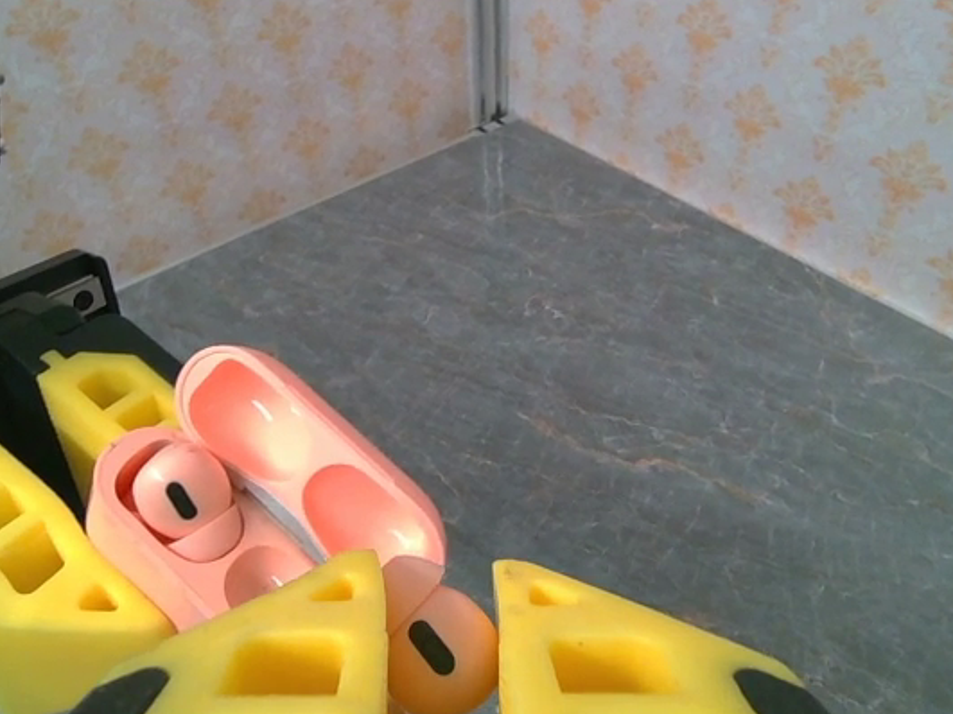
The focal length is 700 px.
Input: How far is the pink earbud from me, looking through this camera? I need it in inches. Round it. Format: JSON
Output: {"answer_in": 5}
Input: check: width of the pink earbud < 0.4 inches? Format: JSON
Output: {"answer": false}
